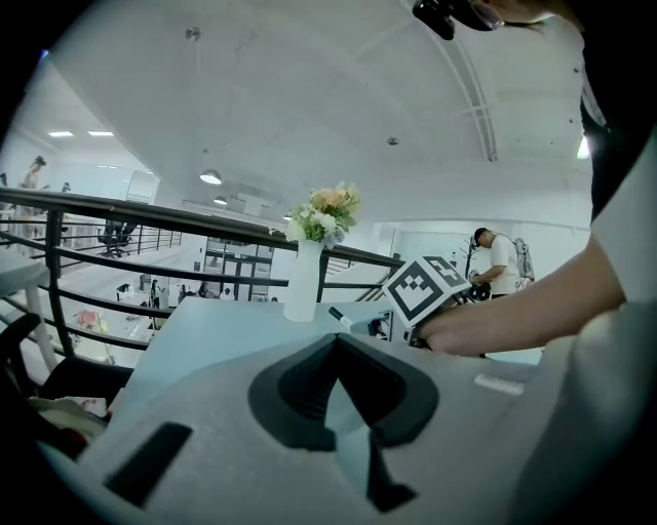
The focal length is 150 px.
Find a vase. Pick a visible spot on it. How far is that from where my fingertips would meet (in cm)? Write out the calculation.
Where the fingertips would meet: at (344, 330), depth ~ 11.0 cm
Vase: at (304, 279), depth ~ 42.8 cm
Ahead = object depth - fingertip depth = 42.8 - 11.0 = 31.8 cm
Right of the fingertips ~ -9.1 cm
Down from the fingertips ~ 0.3 cm
Straight-line distance = sqrt(ahead**2 + right**2 + down**2) = sqrt(31.8**2 + (-9.1)**2 + 0.3**2) = 33.1 cm
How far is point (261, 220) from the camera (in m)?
6.353
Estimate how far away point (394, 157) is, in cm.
329.2
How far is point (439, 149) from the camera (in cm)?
255.4
